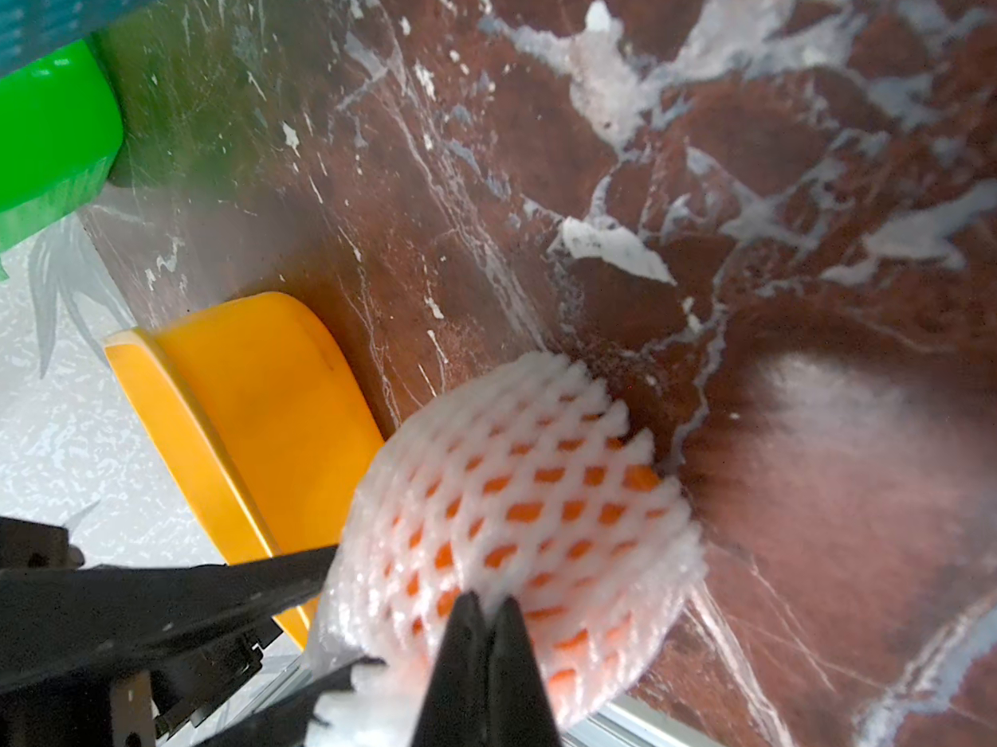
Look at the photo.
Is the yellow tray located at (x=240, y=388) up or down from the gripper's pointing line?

down

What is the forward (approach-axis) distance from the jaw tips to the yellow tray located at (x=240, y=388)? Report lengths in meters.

about 0.106 meters

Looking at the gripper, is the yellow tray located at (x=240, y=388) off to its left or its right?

left

